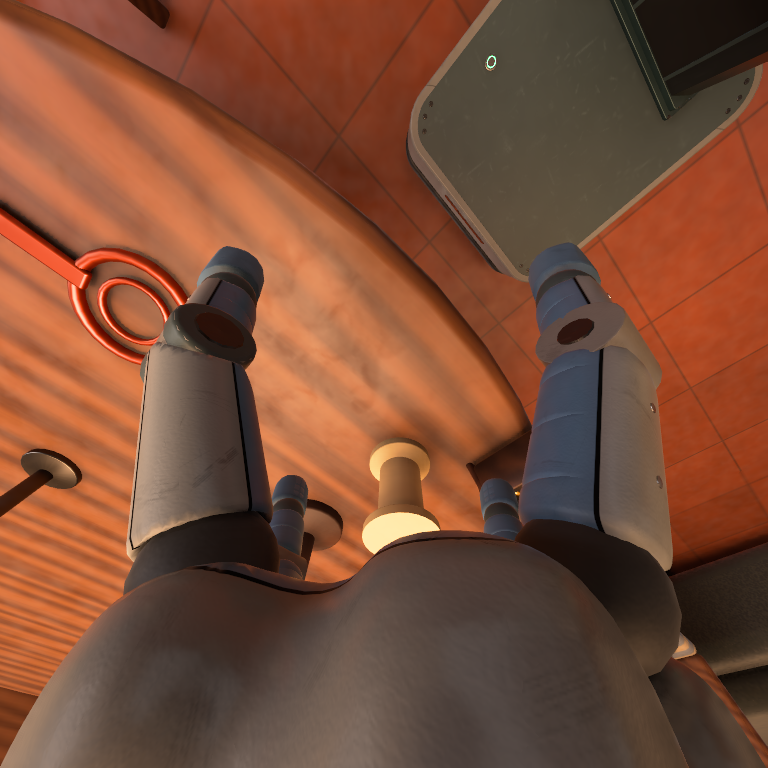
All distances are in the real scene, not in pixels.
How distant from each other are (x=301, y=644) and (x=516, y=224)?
76.6 centimetres

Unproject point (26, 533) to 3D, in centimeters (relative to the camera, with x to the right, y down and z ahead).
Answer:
(-50.4, 21.1, 40.5)

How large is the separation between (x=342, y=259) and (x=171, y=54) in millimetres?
973

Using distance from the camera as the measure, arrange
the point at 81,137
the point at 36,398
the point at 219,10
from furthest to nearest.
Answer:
1. the point at 219,10
2. the point at 36,398
3. the point at 81,137

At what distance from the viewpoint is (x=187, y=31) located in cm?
67.3

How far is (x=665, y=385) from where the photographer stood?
1086mm

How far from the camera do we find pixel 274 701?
29 mm

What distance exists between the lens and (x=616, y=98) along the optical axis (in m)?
0.526

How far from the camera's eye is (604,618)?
0.030 meters

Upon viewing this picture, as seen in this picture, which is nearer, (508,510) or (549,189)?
(508,510)

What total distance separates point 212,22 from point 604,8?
815mm

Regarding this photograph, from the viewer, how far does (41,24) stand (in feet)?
0.545

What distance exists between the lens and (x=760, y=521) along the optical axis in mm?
1438

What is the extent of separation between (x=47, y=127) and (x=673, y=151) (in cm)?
91.4

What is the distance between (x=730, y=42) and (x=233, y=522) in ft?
2.598

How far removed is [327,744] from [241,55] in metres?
1.109

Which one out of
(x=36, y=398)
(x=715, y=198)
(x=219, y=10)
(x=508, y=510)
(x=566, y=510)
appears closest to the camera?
(x=566, y=510)

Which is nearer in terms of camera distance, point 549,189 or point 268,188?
point 268,188

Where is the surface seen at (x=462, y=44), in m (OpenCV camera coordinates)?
(0.137, -0.590, 0.499)

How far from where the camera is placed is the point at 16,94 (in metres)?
0.178

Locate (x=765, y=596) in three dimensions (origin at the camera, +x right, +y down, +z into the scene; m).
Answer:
(1.736, 0.967, 1.306)

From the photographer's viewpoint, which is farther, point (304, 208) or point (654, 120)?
point (654, 120)

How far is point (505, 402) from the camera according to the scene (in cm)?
27.7
